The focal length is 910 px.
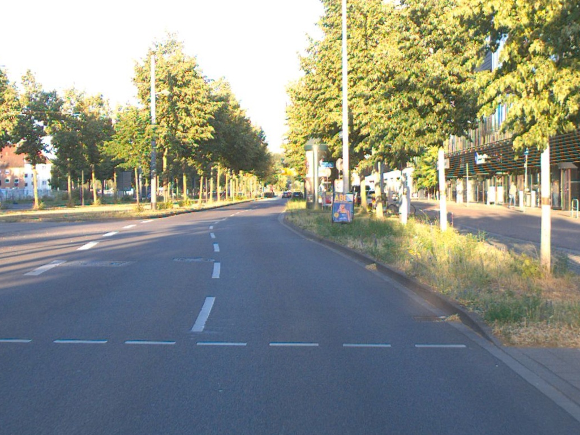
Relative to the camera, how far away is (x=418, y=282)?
1351 centimetres

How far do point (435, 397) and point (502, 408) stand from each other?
22.5 inches

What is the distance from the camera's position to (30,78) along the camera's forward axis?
69.3m

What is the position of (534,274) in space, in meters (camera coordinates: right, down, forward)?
(3.44, 0.76, 12.84)

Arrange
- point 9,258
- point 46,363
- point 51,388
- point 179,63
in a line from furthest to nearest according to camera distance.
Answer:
point 179,63
point 9,258
point 46,363
point 51,388

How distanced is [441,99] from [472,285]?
978 centimetres

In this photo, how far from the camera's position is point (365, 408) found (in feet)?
21.0

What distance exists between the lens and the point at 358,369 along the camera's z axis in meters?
7.69

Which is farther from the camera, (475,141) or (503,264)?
(475,141)

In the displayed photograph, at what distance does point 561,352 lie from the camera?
8442 mm

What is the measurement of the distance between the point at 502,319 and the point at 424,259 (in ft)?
16.8

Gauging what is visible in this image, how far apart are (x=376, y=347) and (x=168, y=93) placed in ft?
152

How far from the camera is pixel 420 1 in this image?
20546 millimetres

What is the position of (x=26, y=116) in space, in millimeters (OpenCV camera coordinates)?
(-19638, -7198, 68519)

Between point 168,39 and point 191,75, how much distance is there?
10.6ft

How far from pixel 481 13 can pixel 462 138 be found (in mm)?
10113

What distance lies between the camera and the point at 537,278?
1265 cm

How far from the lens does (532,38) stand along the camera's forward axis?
1168cm

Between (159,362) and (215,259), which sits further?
(215,259)

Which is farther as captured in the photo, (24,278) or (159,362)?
(24,278)

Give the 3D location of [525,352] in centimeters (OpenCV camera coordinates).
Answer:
(221, 120, 855)

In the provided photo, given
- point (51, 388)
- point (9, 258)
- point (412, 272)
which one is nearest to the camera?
point (51, 388)

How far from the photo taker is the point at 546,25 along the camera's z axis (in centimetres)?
1172
